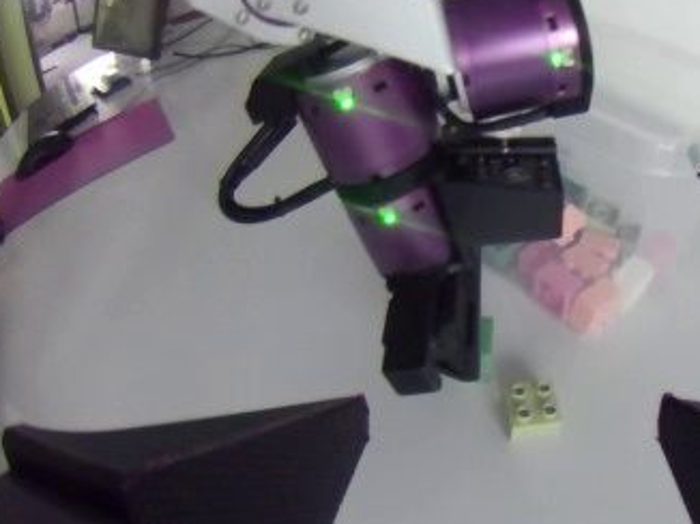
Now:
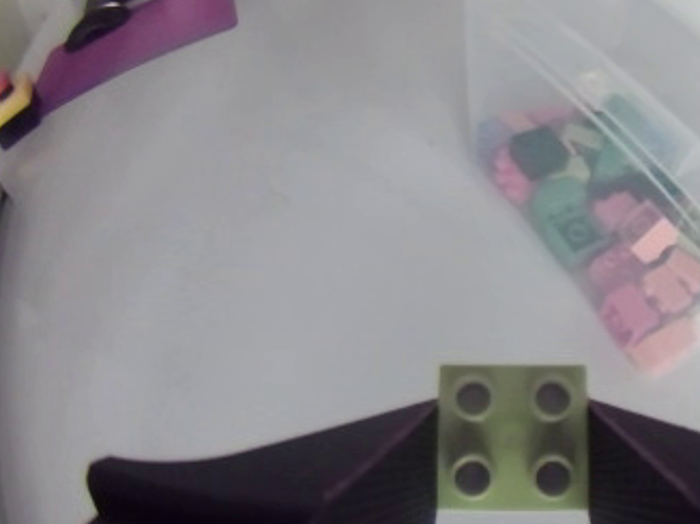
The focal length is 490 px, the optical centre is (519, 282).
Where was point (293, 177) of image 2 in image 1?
[249, 246]
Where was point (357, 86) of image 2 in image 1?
[291, 171]
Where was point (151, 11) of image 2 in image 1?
[91, 138]
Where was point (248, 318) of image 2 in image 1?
[228, 360]
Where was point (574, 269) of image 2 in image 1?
[506, 268]
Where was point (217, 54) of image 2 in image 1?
[162, 164]
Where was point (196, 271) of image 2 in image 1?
[174, 332]
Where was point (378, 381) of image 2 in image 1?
[354, 385]
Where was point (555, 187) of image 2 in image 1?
hidden
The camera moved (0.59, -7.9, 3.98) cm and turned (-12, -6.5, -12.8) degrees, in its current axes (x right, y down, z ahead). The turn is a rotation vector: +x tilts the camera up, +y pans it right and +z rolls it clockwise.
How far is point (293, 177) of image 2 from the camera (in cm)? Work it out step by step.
In image 1: (249, 246)
Lens distortion: too large to triangulate
Depth by eye ≈ 36.0 cm
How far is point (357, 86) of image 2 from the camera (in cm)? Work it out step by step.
In image 1: (291, 171)
Lens distortion: too large to triangulate
Depth by eye ≈ 43.1 cm
